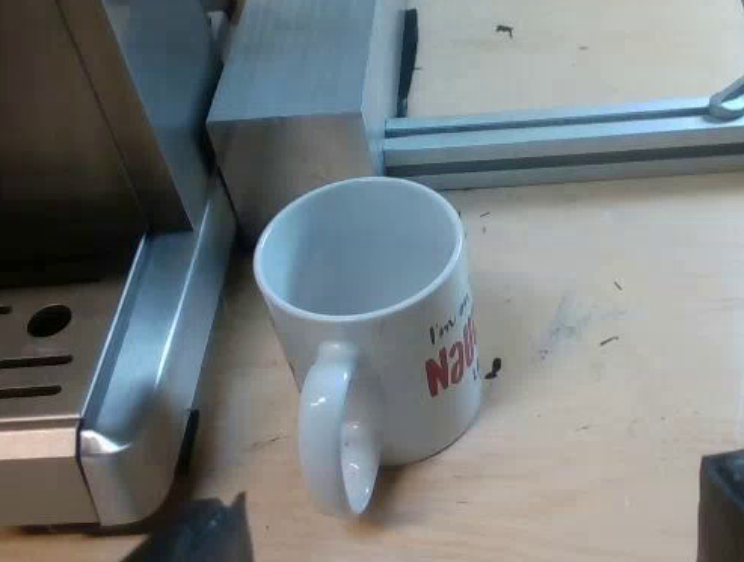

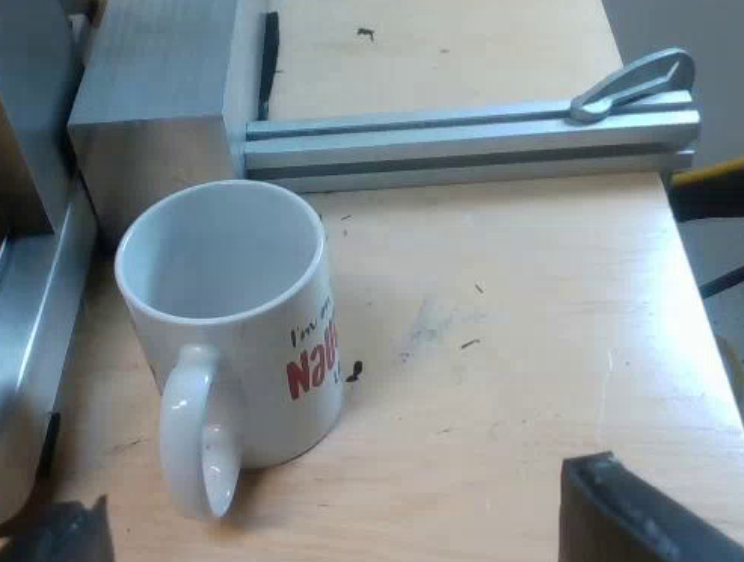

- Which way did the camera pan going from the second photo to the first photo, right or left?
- Left.
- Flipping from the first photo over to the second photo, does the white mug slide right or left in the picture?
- Left.
